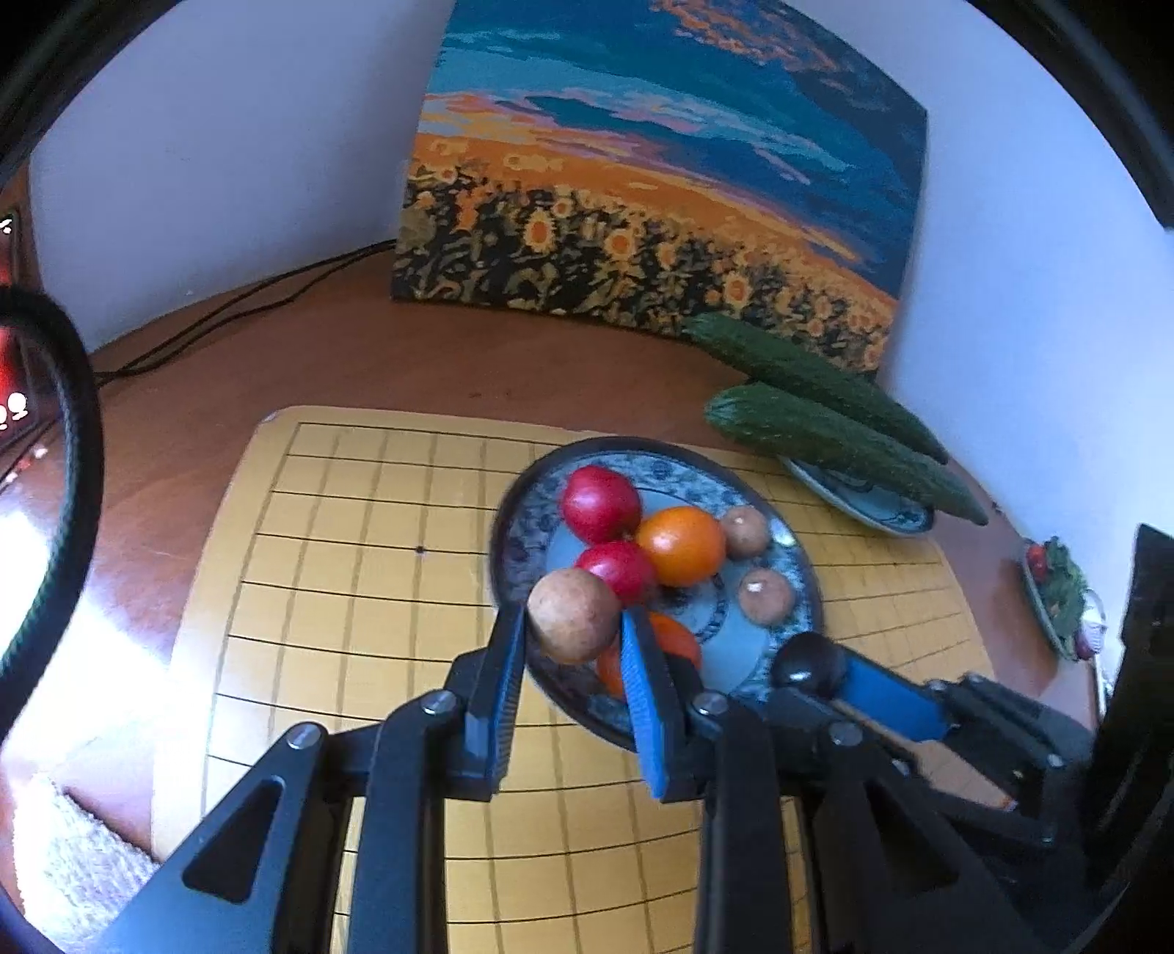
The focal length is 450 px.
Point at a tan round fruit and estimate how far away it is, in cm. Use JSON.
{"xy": [572, 607], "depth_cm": 11.2}
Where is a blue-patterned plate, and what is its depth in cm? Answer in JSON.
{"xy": [532, 541], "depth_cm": 17.3}
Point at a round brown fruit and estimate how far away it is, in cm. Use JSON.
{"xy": [743, 525], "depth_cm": 18.6}
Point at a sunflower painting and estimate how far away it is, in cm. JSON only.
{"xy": [633, 164], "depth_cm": 26.8}
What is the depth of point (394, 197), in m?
0.30
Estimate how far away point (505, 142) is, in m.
0.24
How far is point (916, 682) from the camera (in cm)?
17.9
